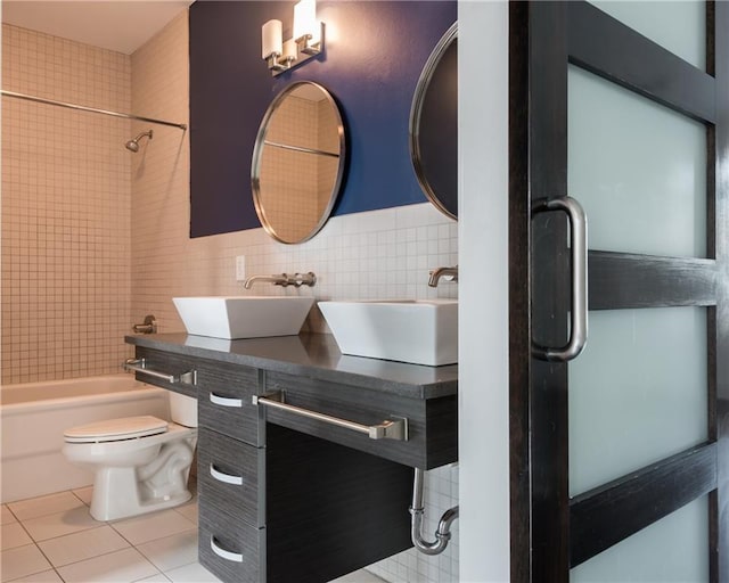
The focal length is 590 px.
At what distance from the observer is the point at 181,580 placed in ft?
6.84

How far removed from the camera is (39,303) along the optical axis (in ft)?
11.7

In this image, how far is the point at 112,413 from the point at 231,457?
176 centimetres

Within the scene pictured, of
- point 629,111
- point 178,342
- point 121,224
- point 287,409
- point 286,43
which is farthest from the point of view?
point 121,224

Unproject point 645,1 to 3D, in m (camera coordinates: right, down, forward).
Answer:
(0.56, -0.58, 1.19)

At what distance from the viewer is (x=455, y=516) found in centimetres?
153

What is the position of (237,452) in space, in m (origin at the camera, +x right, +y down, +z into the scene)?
(-0.35, 0.45, 1.64)

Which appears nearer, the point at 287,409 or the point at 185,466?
the point at 287,409

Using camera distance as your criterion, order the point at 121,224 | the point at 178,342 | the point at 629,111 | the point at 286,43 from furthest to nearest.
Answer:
the point at 121,224, the point at 286,43, the point at 178,342, the point at 629,111

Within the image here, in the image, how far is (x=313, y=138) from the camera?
2.36 m

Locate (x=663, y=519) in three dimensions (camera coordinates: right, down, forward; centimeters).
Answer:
(63, 48, 125)

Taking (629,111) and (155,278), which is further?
(155,278)

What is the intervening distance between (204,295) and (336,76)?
137 cm

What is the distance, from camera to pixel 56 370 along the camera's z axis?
3.62 metres

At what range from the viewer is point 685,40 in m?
1.30

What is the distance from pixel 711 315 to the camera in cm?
134

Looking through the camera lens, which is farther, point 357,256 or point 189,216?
point 189,216

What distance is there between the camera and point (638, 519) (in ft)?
3.74

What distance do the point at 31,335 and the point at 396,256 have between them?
2.62 m

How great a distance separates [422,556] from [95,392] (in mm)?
2426

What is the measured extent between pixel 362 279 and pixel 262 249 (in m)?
0.71

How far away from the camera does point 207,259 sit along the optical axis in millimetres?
3047

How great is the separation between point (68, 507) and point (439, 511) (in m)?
1.87
